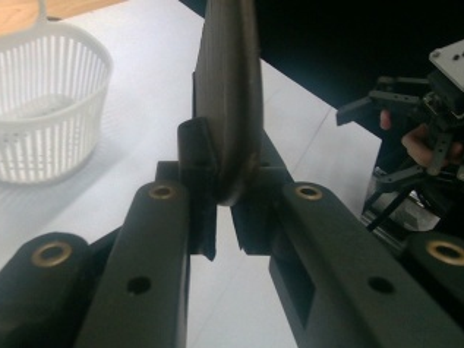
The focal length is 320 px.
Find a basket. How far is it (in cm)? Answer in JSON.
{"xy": [21, 84], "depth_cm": 30.6}
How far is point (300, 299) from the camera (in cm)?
7.3
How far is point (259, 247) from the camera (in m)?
0.090
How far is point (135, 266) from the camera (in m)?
0.058
